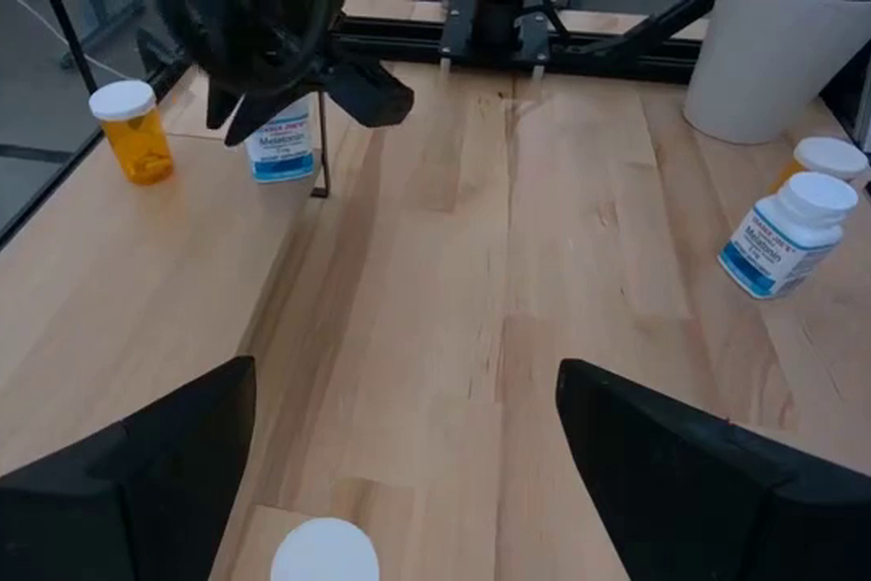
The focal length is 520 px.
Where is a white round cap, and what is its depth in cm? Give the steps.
Pixel: (325, 554)
Endpoints: (278, 549), (373, 549)
Span in the image = 373 − 278 = 95 px
Real span ≈ 4.1 cm
Depth = focal length × real span ÷ span in the image = 520 × 4.1 ÷ 95 = 22.4 cm
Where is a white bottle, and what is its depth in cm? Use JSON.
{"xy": [787, 234], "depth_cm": 35.2}
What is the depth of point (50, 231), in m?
0.380
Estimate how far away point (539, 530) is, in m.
0.288
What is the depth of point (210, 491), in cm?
8.1
